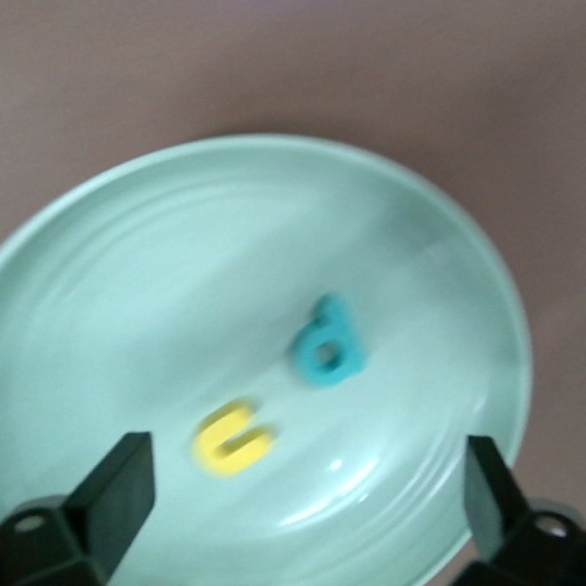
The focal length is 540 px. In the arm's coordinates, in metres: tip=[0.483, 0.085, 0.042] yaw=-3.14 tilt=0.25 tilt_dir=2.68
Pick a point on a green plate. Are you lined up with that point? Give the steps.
Green plate: at (152, 302)
Spot straight below the gripper: (293, 385)
Error right in the picture ~ -0.047 m
Error up in the picture ~ 0.038 m
Picture right, in the arm's axes = (cos(yaw), sin(yaw)) = (cos(-3.14), sin(-3.14)) = (-1.000, -0.002)
Picture up, in the arm's axes = (-sin(yaw), cos(yaw)) = (0.002, -1.000)
Move = error right * picture right + error up * picture up = -0.047 * (-1.000, -0.002) + 0.038 * (0.002, -1.000) = (0.047, -0.038) m
Goal = tip + move = (0.483, 0.085) + (0.047, -0.038) = (0.530, 0.047) m
Length of the move = sqrt(0.047**2 + (-0.038)**2) = 0.060 m
Lined up (within 0.02 m)? 0.060 >= 0.02, so no
